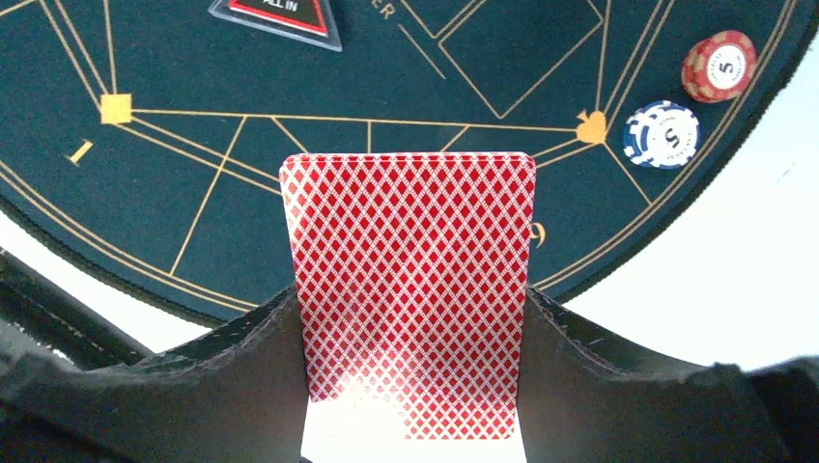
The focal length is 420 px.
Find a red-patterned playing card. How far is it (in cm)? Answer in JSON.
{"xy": [408, 221], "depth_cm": 10.6}
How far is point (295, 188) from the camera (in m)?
0.104
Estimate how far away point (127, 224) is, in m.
0.247
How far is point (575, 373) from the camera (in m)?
0.078
